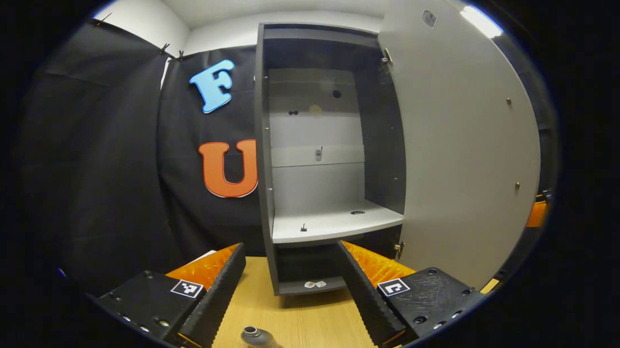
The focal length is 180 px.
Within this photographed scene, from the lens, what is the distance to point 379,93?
0.799ft

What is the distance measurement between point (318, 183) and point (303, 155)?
0.205 ft

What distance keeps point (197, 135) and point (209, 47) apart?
334mm

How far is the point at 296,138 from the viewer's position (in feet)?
1.004

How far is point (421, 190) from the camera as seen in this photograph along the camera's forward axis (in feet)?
0.599

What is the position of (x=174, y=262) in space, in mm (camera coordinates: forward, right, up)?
(336, -368, -291)

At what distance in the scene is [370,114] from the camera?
28.4cm

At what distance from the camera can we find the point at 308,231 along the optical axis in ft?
0.648

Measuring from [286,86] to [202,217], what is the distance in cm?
38.9

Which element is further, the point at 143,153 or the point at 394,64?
the point at 143,153

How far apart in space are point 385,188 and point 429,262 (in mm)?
147

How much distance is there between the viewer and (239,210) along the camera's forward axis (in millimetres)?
381

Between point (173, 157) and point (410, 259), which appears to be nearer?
point (410, 259)

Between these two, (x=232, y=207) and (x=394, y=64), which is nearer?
(x=394, y=64)

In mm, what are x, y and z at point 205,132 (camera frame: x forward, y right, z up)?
(368, -248, 111)

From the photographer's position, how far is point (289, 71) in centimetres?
29.7

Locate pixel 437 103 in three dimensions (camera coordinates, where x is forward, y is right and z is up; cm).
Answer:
(14.1, 13.6, 8.0)

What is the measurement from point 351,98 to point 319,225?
10.88 inches

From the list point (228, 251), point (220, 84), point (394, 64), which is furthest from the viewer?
point (220, 84)

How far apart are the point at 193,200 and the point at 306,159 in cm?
29.8

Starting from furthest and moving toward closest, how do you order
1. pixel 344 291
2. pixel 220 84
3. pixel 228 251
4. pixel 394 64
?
pixel 220 84
pixel 344 291
pixel 394 64
pixel 228 251

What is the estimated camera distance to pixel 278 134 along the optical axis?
300mm

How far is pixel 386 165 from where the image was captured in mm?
258
